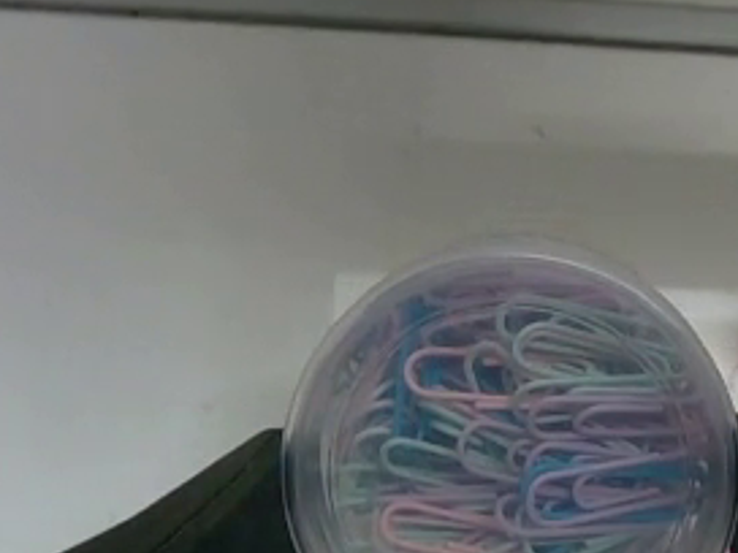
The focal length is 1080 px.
The range from the camera to the spot at <286, 505> is 5 inches.
The range from the camera to the spot at <1, 120> is 17 inches.
The range from the camera to the spot at <473, 435> is 5 inches.
The range from the camera to the spot at <69, 131> is 16 inches.
